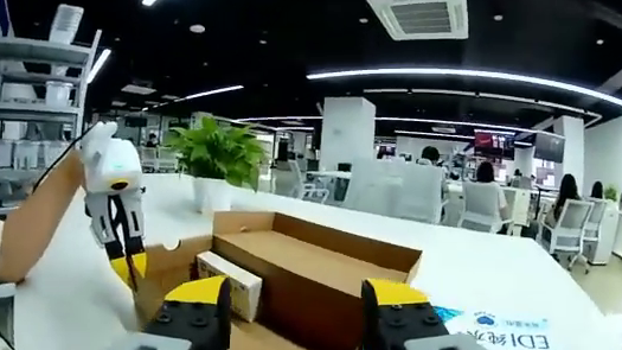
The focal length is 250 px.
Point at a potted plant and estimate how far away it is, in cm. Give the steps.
Position in the image: (220, 158)
Opposite edges: (190, 174), (256, 140)
Apparent size = sqrt((256 - 190)**2 + (174 - 140)**2) = 74 px
Real size ~ 25.4 cm
Distance from the camera = focal length * real size / apparent size = 250 * 25.4 / 74 = 85.8 cm
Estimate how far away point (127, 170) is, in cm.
23.8
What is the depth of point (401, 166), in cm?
107.9
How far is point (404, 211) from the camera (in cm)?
100.1
